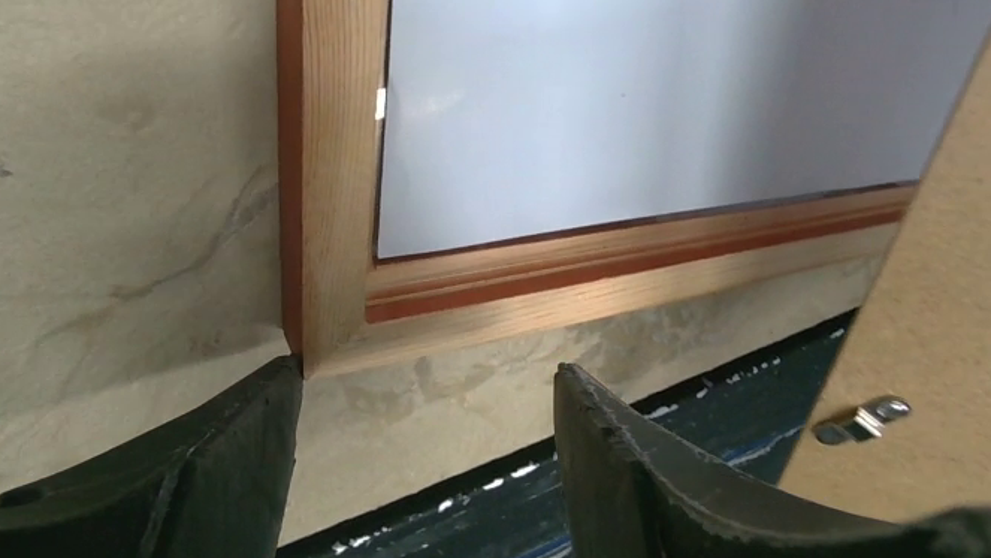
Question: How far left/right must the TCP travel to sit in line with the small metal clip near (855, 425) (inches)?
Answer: right: 4.0 inches

